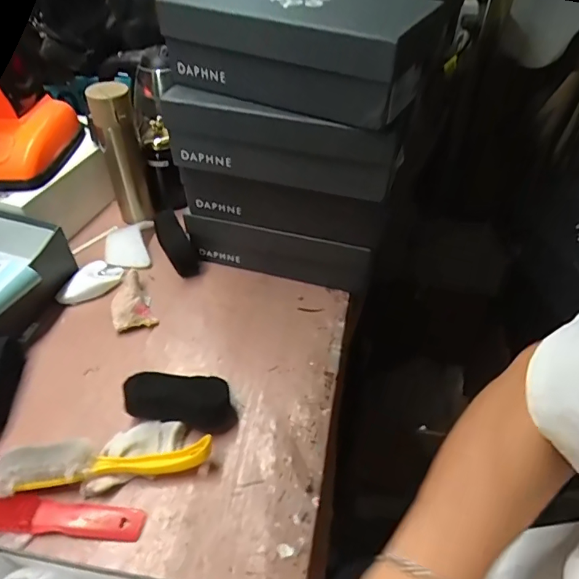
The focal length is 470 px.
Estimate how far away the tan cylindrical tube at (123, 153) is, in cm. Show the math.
Edges: (105, 81), (137, 223)
Physical size ≈ 25.0 cm
Size in the image = √((137 − 105)² + (223 − 81)²) = 146 px
Depth = focal length × physical size / size in the image = 470 × 25.0 / 146 = 80.5 cm
